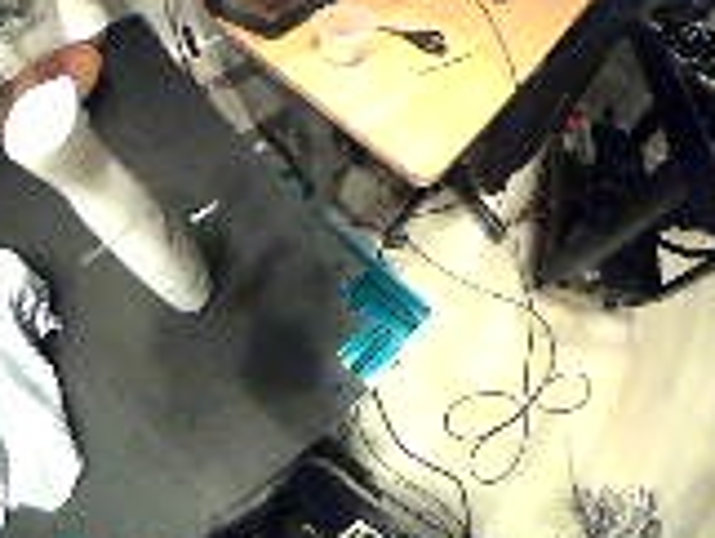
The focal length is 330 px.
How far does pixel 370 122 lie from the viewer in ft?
1.572

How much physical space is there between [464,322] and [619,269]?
554mm

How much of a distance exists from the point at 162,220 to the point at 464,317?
108.5cm

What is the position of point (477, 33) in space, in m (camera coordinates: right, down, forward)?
(0.276, -0.505, 0.589)

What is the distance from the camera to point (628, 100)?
120.2 cm

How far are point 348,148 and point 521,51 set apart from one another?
2.875 ft

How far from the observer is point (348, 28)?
501 millimetres

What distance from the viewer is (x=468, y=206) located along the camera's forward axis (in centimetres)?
130.7

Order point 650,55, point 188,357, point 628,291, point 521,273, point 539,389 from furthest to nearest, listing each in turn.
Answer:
point 521,273
point 539,389
point 628,291
point 650,55
point 188,357

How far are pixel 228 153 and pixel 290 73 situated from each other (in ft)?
0.667

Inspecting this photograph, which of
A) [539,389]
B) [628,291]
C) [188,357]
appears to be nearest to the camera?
[188,357]

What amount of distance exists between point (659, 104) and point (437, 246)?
863mm

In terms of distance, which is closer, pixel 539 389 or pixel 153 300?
pixel 153 300

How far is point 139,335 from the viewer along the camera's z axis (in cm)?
35.5

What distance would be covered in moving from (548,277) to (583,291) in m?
0.310

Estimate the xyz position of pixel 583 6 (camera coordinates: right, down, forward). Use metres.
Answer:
(0.749, -0.757, 0.692)

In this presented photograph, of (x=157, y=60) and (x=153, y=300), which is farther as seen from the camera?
(x=157, y=60)

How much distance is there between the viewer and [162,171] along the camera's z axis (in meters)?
0.426

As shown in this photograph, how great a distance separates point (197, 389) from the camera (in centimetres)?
34.3

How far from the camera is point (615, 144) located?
1.114 meters

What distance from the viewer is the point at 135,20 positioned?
55.3 cm

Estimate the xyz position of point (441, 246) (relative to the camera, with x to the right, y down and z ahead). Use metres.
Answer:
(0.311, -0.072, 1.255)

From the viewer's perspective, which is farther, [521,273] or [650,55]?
[521,273]
